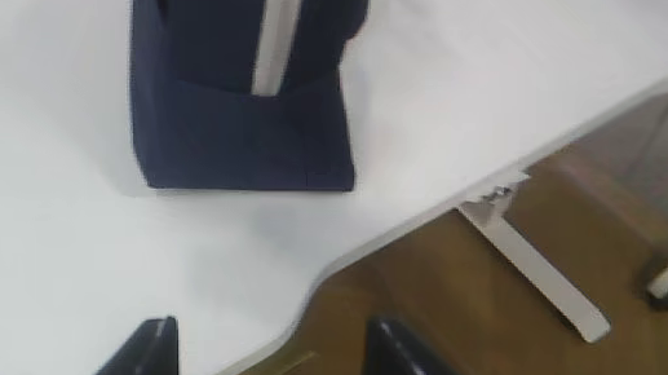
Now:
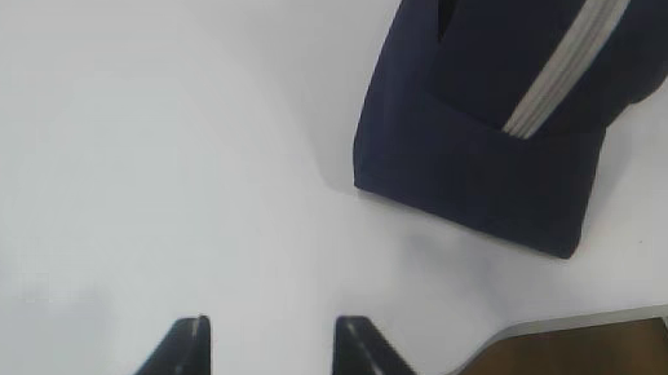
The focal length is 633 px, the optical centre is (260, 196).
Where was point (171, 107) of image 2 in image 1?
out of view
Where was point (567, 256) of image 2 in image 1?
[352, 187]
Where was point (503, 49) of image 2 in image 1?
[223, 21]
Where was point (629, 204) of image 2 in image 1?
[387, 126]
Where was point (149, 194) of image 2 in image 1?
out of view
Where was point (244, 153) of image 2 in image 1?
[28, 191]
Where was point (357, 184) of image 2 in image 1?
[150, 184]
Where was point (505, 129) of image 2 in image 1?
[254, 92]
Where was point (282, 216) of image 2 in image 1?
[86, 241]
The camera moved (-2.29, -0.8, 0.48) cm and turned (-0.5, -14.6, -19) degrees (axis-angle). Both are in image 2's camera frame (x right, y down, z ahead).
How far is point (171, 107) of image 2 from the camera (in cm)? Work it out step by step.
In image 1: out of view, so can't triangulate
Depth by eye ≈ 45.9 cm
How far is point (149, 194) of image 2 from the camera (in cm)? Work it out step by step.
In image 1: out of view, so can't triangulate
Depth by eye ≈ 41.1 cm
